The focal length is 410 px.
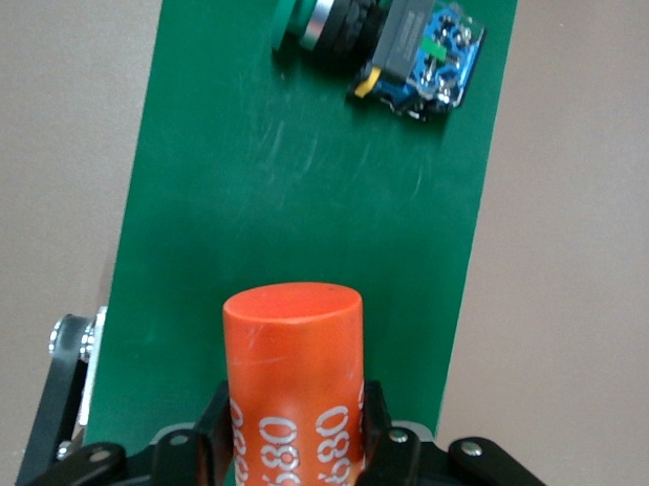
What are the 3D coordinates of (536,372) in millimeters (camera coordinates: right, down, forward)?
(149, 91, 283)

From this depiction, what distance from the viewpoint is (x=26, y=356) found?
214mm

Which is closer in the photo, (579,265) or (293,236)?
(293,236)

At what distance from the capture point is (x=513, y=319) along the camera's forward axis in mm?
277

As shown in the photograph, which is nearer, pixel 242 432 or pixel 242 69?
pixel 242 432

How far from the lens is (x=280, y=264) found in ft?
0.545

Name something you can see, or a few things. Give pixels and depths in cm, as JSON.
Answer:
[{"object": "held cylinder", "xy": [293, 350], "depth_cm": 11.6}]

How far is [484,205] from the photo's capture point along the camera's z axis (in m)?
0.271

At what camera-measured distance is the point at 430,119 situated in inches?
6.88

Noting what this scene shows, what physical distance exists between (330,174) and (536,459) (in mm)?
263

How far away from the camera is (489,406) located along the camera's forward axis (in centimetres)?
27.5

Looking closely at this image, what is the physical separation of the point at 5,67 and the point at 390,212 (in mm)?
208

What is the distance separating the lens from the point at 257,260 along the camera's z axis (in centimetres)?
16.7

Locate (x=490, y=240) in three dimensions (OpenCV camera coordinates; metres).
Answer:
(0.111, -0.002, 0.272)

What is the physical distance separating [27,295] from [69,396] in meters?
0.070

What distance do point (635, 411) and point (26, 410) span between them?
407 mm

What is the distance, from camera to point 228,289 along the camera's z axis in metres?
0.163

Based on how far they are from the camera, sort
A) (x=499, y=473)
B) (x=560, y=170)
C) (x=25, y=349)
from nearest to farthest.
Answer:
(x=499, y=473)
(x=25, y=349)
(x=560, y=170)
